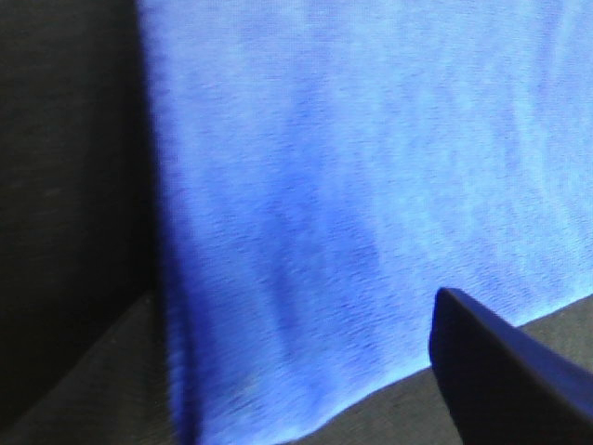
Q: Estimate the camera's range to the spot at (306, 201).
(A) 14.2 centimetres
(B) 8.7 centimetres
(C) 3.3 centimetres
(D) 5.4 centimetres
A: (A)
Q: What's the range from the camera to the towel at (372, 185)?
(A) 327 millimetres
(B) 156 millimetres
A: (B)
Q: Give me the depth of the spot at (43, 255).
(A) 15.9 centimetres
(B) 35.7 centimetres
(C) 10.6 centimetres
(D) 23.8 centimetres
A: (C)
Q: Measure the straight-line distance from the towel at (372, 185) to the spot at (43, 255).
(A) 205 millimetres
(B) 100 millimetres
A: (B)
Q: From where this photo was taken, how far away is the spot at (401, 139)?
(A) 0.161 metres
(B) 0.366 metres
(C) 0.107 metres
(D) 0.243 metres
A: (A)
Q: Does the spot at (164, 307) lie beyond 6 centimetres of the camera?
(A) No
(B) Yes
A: (B)
